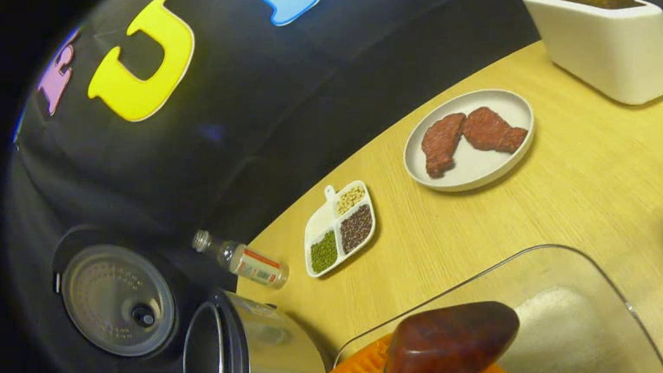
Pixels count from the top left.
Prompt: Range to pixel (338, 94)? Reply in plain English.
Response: The depth is 57.7 cm.

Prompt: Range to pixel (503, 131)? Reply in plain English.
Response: The depth is 31.1 cm.

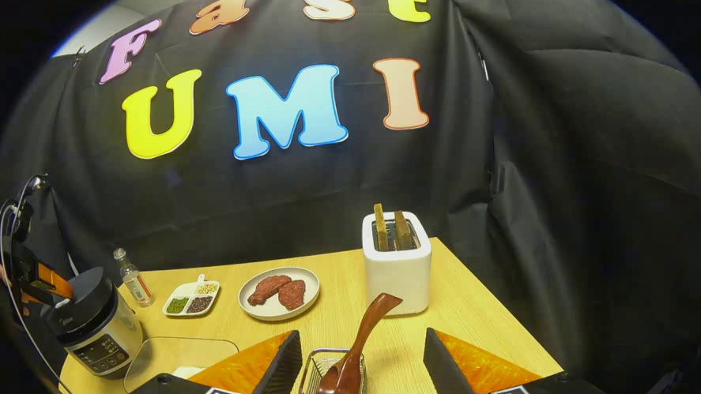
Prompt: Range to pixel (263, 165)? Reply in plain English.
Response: The depth is 74.5 cm.

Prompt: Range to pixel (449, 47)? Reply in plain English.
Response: The depth is 78.6 cm.

